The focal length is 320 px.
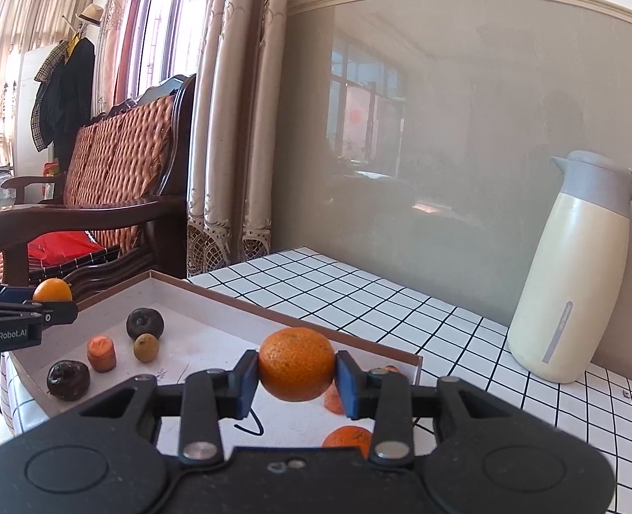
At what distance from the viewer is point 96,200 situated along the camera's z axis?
104.9 centimetres

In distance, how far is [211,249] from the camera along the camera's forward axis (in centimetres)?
66.7

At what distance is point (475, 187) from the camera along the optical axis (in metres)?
0.459

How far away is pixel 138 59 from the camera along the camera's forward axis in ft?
4.802

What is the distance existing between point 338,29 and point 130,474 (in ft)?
2.353

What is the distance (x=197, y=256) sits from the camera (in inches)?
27.39

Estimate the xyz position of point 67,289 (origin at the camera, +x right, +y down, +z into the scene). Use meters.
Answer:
(-0.199, 0.022, 0.205)

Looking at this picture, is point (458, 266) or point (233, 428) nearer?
point (233, 428)

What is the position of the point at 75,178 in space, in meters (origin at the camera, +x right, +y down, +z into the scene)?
(-1.323, -0.466, 1.423)

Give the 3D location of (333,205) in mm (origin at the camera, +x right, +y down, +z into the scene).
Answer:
(34, -101, 637)

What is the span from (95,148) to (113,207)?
0.940 m

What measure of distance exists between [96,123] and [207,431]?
1.869 m

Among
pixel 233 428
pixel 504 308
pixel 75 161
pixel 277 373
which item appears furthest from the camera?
pixel 75 161

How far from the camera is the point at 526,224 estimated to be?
0.415m

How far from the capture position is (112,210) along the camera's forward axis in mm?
594

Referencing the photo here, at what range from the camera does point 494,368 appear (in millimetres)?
331

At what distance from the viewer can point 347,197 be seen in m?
0.615

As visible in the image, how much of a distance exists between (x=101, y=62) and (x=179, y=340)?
79.54 inches

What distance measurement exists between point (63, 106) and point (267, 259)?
6.747ft

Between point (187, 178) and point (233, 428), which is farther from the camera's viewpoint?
point (187, 178)

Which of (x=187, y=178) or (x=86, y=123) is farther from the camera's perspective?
(x=86, y=123)

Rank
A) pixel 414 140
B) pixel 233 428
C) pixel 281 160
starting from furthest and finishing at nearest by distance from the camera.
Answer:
pixel 281 160
pixel 414 140
pixel 233 428

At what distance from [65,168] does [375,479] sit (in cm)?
245.1
